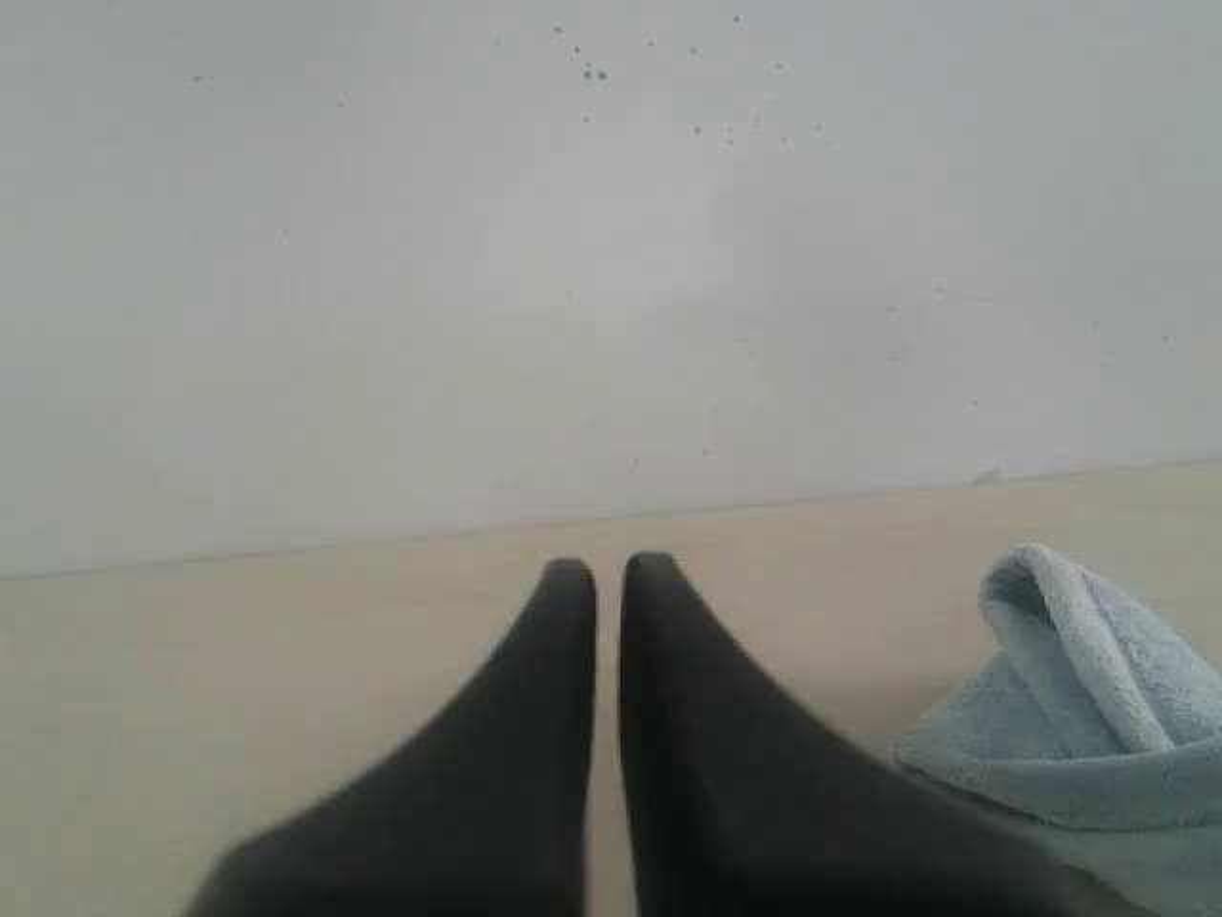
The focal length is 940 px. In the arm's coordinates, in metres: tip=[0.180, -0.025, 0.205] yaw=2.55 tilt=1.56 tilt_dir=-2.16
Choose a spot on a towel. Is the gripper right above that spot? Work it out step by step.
Towel: pixel (1091, 736)
Where the gripper would land: below the image
Offset right in the image ≈ 0.177 m
Offset up in the image ≈ 0.195 m
Image right, in the arm's axes = (cos(yaw), sin(yaw)) = (cos(2.55), sin(2.55)) = (-0.830, 0.558)
Image up, in the arm's axes = (-sin(yaw), cos(yaw)) = (-0.558, -0.830)
Move = offset right × image right + offset up × image up = 0.177 × (-0.830, 0.558) + 0.195 × (-0.558, -0.830) = (-0.256, -0.063) m
Target = tip + move = (0.180, -0.025) + (-0.256, -0.063) = (-0.076, -0.088) m
Length of the move = √((-0.256)² + (-0.063)²) = 0.264 m
Lined up (within 0.02 m)? 0.264 ≥ 0.02, so no
